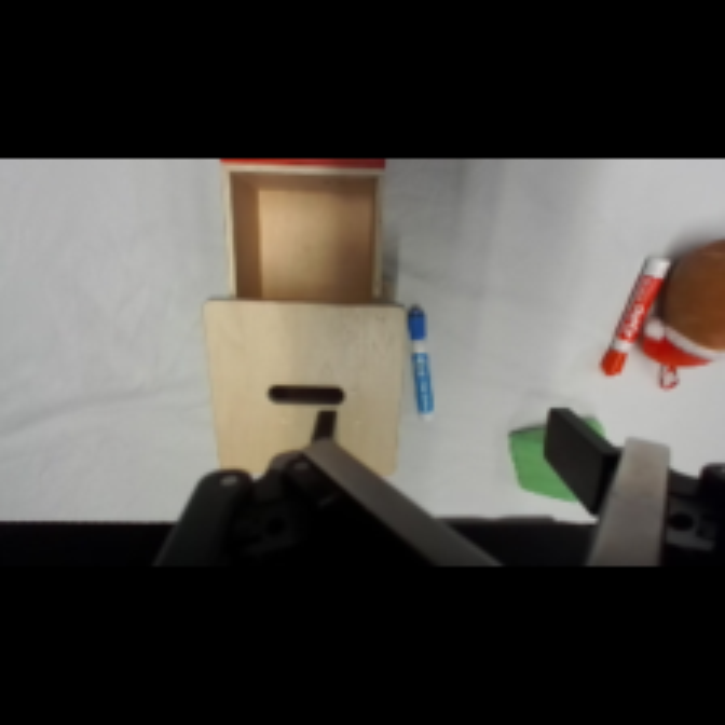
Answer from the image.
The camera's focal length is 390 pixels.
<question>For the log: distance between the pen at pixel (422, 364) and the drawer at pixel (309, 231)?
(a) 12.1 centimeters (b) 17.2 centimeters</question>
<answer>b</answer>
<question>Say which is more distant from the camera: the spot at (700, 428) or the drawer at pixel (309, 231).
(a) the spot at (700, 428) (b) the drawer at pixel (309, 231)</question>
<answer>a</answer>
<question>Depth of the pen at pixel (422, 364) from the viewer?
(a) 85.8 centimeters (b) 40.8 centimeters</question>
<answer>b</answer>
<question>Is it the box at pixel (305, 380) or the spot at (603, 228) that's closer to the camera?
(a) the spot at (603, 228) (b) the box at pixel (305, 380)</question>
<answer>b</answer>
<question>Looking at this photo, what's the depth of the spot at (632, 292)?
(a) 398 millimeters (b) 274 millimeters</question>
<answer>a</answer>
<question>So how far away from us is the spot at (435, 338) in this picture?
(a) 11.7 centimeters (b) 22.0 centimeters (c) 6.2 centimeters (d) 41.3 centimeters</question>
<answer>d</answer>
